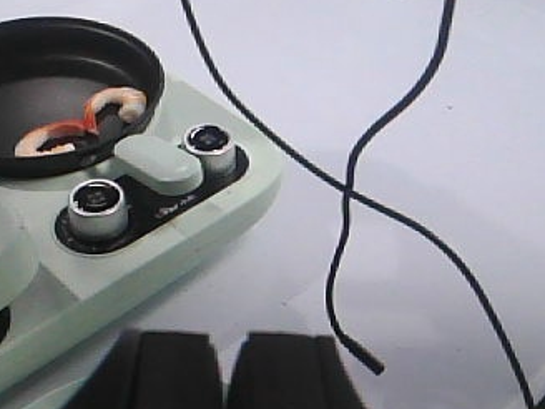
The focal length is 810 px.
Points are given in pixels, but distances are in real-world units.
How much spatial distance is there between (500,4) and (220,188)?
1.450 feet

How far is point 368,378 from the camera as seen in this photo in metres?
0.472

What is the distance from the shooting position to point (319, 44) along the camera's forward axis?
29.14 inches

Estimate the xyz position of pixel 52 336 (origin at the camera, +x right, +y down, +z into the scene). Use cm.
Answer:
(-11.6, 6.9, 42.3)

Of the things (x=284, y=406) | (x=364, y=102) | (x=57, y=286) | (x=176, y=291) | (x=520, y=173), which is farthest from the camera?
(x=364, y=102)

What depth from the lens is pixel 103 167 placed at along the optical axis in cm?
50.1

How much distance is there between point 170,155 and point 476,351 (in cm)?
21.4

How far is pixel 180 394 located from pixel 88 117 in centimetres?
46.5

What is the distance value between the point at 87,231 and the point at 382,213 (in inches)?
8.63

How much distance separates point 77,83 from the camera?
1.915 ft

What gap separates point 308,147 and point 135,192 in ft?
0.608

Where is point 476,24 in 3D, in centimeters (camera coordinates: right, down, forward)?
(19.0, -16.8, 77.6)

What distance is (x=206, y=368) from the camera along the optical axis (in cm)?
10.4

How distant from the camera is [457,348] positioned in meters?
0.492

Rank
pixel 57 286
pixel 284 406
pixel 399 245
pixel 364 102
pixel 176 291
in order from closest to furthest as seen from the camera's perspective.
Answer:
pixel 284 406 < pixel 57 286 < pixel 176 291 < pixel 399 245 < pixel 364 102

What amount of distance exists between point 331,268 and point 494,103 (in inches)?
9.42

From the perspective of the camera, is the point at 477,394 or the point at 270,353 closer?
the point at 270,353

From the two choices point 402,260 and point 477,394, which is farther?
point 402,260

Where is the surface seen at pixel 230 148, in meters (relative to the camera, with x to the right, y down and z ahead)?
(-0.026, -0.034, 0.500)

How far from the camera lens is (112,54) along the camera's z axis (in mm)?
595

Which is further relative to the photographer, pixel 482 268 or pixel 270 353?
pixel 482 268

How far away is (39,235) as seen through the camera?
45.9cm

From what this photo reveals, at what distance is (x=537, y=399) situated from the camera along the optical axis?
1.542 ft
